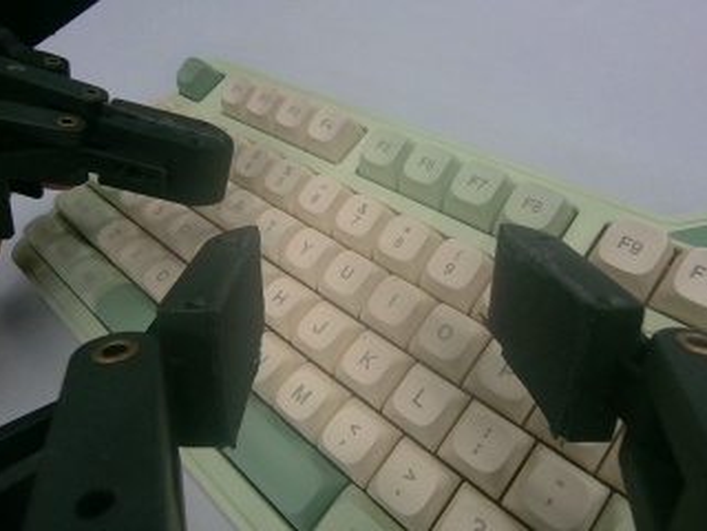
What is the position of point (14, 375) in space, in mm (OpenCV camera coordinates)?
(-149, 48, 207)

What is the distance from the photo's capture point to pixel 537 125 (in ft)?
0.690

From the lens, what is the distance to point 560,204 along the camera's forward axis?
139 millimetres

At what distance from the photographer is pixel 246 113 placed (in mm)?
211

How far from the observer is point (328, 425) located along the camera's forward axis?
13.1 centimetres

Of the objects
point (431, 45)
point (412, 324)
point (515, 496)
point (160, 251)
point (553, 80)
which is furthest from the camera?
point (431, 45)

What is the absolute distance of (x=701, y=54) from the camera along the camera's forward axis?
208 mm

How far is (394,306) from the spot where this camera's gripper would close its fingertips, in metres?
0.032

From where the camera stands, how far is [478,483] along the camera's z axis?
0.117 meters

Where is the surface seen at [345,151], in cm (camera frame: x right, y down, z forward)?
(-0.3, -4.4, 18.6)

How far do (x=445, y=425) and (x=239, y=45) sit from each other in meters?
0.280

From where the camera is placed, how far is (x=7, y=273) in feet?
0.800

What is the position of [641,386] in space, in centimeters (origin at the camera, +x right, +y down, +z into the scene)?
(4.1, 1.7, 6.8)

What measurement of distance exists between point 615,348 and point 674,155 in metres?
0.152

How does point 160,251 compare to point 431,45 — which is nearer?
point 160,251

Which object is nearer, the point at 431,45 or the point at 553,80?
the point at 553,80

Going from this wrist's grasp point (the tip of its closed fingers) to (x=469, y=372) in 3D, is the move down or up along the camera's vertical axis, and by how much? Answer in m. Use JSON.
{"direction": "down", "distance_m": 0.022}

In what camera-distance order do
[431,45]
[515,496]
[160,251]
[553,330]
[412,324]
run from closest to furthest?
[553,330] < [515,496] < [412,324] < [160,251] < [431,45]

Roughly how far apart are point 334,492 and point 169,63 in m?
0.303

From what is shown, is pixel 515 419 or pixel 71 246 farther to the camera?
pixel 71 246

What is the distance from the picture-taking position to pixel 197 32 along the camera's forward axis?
1.097 feet

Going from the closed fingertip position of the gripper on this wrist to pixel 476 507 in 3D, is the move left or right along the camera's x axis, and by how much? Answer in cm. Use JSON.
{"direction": "right", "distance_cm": 2.2}

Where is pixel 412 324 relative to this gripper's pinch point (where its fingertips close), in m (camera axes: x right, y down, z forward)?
(0.010, 0.011, 0.028)

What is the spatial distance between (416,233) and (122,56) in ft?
0.995

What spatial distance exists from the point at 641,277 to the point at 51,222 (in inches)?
8.96

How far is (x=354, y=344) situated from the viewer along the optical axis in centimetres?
14.2

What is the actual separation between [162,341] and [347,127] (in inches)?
5.26
